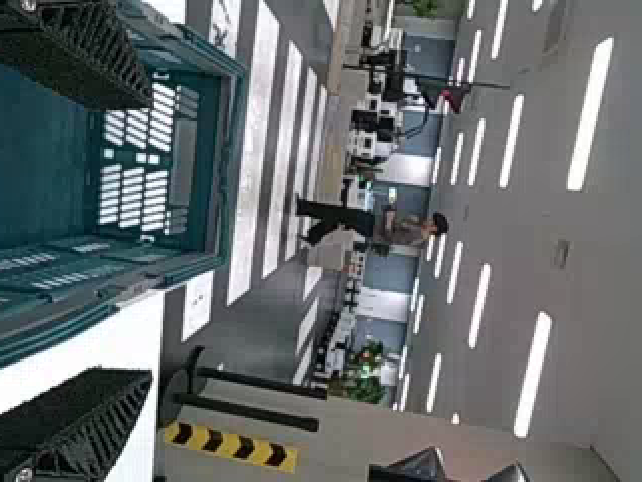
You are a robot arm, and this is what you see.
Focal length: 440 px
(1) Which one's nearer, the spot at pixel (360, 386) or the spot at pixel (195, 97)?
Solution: The spot at pixel (195, 97)
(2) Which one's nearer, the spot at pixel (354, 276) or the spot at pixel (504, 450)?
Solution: The spot at pixel (504, 450)
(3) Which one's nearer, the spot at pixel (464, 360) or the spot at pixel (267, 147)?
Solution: The spot at pixel (267, 147)
